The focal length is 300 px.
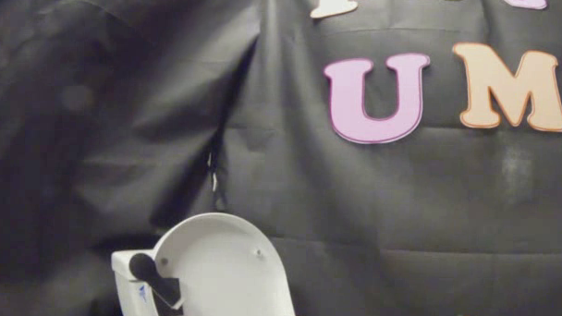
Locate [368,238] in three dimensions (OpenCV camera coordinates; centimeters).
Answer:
(20.8, 22.6, 69.0)

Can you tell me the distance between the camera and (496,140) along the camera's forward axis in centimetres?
60.6

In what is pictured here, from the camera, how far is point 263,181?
2.876 feet

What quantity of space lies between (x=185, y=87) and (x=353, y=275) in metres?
0.749

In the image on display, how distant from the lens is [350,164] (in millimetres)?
762

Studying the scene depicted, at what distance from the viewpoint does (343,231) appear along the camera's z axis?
0.727 m

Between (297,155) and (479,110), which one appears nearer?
(479,110)

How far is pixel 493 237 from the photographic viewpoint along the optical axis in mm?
551

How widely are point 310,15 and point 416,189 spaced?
768mm

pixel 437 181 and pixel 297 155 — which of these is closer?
pixel 437 181

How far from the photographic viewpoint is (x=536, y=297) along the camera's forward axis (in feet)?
1.480

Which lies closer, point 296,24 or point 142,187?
point 142,187

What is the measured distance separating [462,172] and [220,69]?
776mm

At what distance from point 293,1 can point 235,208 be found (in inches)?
33.86

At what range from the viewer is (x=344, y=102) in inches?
32.34

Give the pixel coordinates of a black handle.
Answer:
(153, 285)

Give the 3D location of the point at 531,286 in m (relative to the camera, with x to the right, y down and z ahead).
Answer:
(0.571, 0.341, 0.467)

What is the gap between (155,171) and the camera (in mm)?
758
